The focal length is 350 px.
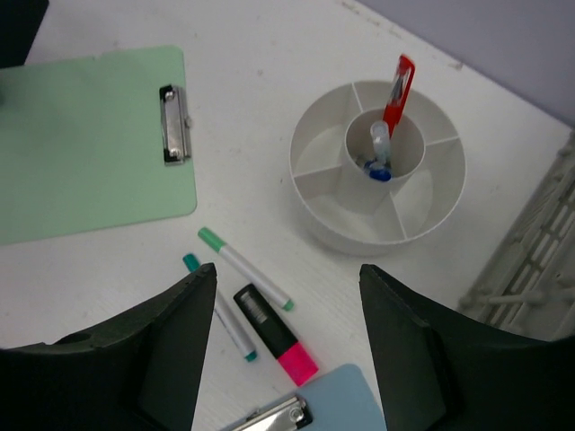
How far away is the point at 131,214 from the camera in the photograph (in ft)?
1.23

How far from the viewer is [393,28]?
1.436 ft

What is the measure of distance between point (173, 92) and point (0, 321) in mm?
299

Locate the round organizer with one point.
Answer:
[334,227]

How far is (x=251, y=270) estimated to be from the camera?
35.7cm

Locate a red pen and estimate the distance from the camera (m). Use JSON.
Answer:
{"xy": [397, 90], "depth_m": 0.254}

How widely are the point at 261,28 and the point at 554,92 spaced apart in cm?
34.6

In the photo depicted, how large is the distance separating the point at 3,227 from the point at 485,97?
0.56 m

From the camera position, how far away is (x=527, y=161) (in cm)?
39.3

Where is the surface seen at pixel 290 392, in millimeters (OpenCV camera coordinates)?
(-1, 165, 332)

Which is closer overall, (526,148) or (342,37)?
(526,148)

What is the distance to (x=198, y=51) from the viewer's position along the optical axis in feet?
1.41

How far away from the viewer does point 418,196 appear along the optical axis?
14.15 inches

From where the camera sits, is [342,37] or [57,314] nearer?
[57,314]

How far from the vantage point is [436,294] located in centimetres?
35.5

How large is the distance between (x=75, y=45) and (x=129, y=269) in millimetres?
293

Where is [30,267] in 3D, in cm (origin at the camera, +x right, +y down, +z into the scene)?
(-27.1, 5.1, 36.2)

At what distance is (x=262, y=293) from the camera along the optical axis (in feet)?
1.17

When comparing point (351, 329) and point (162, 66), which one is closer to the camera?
point (351, 329)
